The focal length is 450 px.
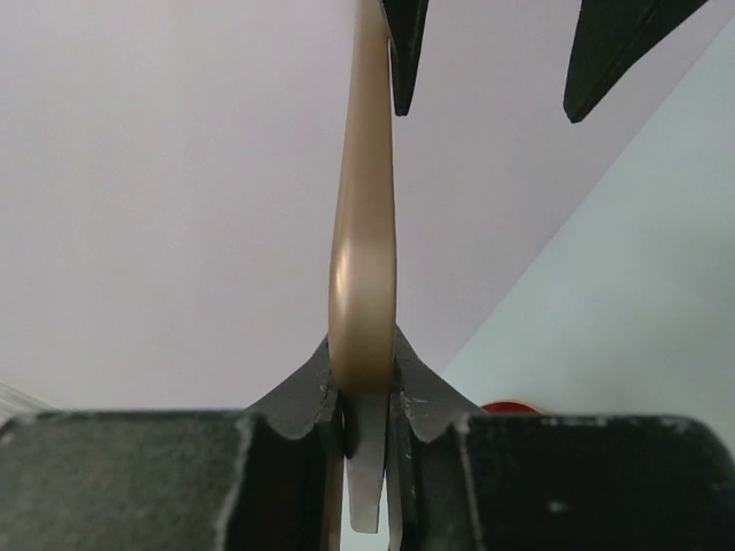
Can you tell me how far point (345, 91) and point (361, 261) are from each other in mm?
554

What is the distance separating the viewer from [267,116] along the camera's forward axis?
1.938ft

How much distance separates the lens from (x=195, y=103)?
1.905 ft

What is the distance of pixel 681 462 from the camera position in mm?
32

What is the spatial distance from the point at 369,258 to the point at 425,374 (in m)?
0.03

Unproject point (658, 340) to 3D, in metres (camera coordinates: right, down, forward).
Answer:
(0.262, 0.056, 0.406)

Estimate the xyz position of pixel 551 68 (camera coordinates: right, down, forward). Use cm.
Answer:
(23.8, -27.8, 58.7)

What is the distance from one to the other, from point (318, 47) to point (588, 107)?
0.48 m

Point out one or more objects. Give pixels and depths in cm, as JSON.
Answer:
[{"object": "gold lid", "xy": [363, 251], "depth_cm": 8.6}]

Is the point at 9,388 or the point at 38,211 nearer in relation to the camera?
the point at 38,211

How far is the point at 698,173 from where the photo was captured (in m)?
0.47

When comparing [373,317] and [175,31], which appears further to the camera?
[175,31]

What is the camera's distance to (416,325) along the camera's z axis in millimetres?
710

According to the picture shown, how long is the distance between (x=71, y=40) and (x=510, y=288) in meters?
0.68

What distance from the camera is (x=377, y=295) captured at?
8.4 cm

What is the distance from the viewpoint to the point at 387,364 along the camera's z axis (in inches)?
3.49

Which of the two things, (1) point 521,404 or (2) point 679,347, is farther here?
(1) point 521,404

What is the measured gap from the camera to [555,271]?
612 mm
